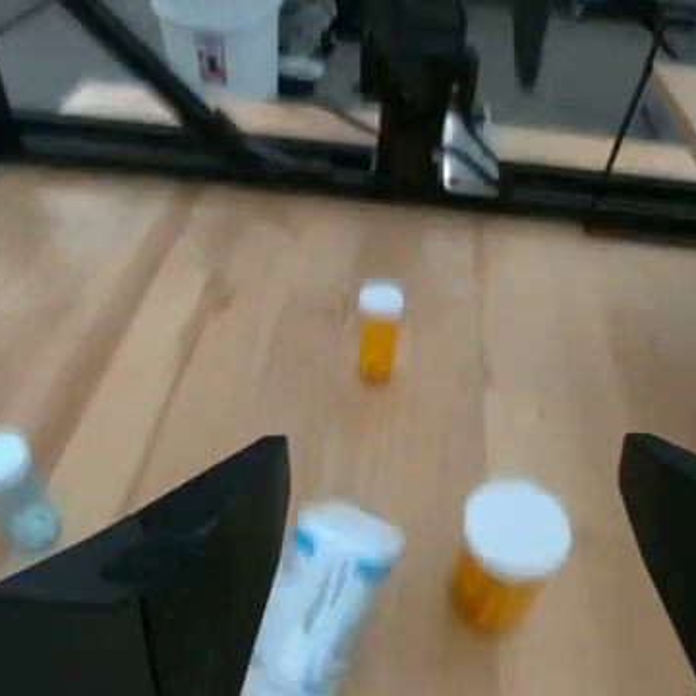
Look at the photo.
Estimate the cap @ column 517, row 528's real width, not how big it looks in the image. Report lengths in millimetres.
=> 43
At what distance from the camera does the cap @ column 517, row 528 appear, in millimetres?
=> 256
